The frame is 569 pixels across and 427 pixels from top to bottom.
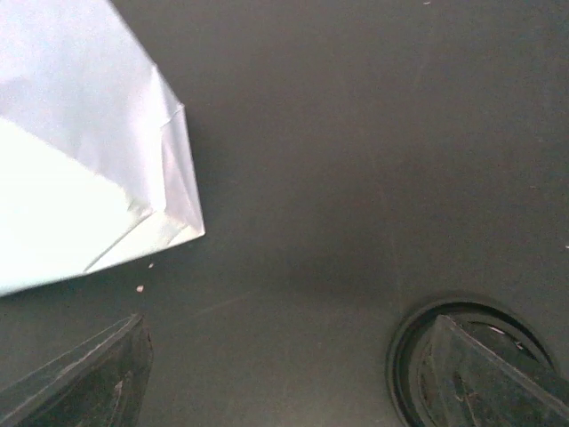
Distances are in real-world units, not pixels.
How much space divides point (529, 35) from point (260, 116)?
202mm

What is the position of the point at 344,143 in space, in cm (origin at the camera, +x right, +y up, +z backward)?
(4.5, 5.1, -24.8)

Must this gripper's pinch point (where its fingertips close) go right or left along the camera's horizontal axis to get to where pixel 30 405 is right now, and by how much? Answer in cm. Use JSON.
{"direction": "left", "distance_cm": 4.2}

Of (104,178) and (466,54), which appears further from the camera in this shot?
(466,54)

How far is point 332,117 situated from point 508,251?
0.145 meters

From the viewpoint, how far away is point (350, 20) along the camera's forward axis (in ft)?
0.912

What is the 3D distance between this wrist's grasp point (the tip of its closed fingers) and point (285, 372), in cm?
13.3

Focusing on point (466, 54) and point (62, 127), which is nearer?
point (62, 127)

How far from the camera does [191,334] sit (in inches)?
9.04

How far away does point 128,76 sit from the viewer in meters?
0.194

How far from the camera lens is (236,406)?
0.212m

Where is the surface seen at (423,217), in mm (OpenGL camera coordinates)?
(92, -2, -223)

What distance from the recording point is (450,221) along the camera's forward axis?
21.9 cm

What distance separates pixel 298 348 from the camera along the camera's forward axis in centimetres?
21.5

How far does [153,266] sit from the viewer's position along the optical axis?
24.9 centimetres

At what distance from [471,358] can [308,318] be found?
0.150 meters

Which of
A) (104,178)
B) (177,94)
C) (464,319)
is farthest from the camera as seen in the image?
(177,94)

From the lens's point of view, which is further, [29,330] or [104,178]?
[29,330]

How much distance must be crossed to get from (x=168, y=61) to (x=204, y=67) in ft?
0.115

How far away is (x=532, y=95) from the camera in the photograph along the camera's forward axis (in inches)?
9.16

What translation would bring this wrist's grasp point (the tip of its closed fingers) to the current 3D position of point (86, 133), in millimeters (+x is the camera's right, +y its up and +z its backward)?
(-85, 67, -50)

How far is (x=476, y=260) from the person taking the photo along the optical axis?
210 millimetres

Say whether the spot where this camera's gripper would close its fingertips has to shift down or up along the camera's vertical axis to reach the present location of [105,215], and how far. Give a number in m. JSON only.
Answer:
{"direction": "up", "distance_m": 0.033}

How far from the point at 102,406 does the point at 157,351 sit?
0.547 ft

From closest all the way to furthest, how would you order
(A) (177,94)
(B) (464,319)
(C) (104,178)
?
(C) (104,178) → (B) (464,319) → (A) (177,94)

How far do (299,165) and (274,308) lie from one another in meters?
0.101

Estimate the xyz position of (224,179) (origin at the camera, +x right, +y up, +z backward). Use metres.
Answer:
(-0.042, 0.026, -0.258)
